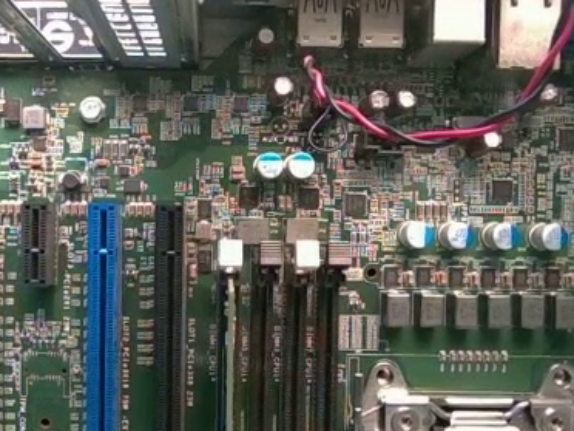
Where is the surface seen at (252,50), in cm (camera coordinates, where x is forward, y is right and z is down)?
(19.3, -1.1, -5.2)

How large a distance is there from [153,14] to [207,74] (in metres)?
0.052

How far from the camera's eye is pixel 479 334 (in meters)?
0.203

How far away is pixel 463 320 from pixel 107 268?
0.365 feet

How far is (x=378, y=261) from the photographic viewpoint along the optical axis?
0.199 m

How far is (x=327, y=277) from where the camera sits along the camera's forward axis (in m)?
0.190

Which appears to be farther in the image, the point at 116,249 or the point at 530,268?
the point at 530,268

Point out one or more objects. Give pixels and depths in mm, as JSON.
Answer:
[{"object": "motherboard", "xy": [175, 159], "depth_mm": 191}]

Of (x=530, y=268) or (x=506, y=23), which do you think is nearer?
(x=506, y=23)

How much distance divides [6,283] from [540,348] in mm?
173

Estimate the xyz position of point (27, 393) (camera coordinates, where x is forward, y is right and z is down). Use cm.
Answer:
(18.4, -8.3, 5.7)

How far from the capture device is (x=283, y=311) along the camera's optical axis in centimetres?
19.3

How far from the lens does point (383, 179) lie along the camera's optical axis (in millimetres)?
200

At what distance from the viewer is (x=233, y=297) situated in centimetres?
18.4

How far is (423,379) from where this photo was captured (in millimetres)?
200

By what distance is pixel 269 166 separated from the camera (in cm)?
18.6

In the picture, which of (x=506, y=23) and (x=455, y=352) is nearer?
(x=506, y=23)

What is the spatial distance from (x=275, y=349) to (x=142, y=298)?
4.5 centimetres
